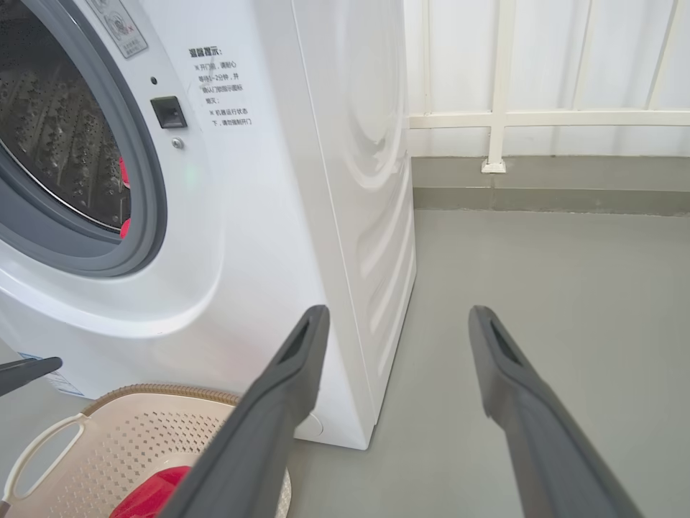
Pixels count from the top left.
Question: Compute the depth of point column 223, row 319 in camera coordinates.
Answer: approximately 35.9 cm

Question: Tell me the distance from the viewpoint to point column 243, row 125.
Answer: approximately 22.7 cm

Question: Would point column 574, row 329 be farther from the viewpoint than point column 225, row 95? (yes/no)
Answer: yes

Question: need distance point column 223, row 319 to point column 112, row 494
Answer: approximately 32.6 cm

